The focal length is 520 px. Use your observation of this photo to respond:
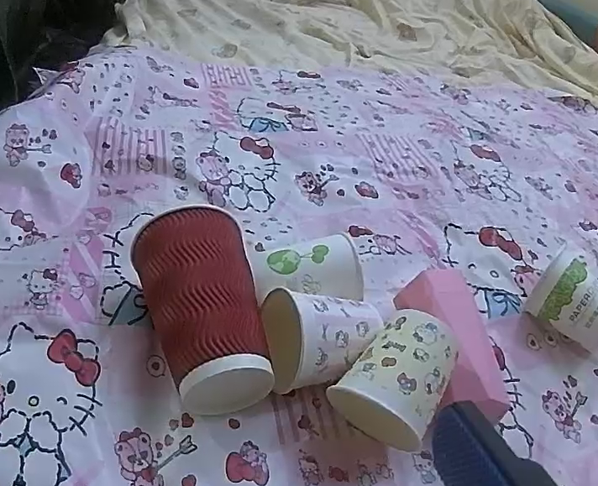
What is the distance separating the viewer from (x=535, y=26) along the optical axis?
1289 millimetres

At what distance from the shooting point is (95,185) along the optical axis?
49.9cm

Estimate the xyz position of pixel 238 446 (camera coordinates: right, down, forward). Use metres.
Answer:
(-0.035, 0.126, 0.302)

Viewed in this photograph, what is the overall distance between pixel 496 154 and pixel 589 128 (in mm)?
382

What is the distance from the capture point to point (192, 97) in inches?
27.92

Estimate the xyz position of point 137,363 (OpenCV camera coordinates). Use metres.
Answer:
(-0.111, 0.084, 0.340)

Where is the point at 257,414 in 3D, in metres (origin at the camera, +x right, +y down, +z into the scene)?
(-0.025, 0.112, 0.327)

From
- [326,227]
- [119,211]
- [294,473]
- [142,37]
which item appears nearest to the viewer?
[294,473]

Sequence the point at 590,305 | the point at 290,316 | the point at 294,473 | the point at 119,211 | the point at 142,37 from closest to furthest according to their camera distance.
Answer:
the point at 294,473
the point at 290,316
the point at 590,305
the point at 119,211
the point at 142,37

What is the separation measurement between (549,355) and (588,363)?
0.04m

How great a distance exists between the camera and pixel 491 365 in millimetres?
343

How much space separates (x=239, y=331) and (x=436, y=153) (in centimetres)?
45.3

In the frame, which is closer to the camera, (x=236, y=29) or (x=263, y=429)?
(x=263, y=429)

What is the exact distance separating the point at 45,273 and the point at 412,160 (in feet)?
1.50

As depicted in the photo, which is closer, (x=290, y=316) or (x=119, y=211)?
(x=290, y=316)

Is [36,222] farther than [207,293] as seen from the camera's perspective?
Yes

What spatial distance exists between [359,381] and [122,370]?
0.16 m

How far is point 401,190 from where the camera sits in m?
0.59

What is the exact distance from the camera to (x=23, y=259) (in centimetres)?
36.4

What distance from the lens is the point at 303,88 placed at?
2.707ft

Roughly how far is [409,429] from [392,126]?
516mm

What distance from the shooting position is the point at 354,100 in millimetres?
777

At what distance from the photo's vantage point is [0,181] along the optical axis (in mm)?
424
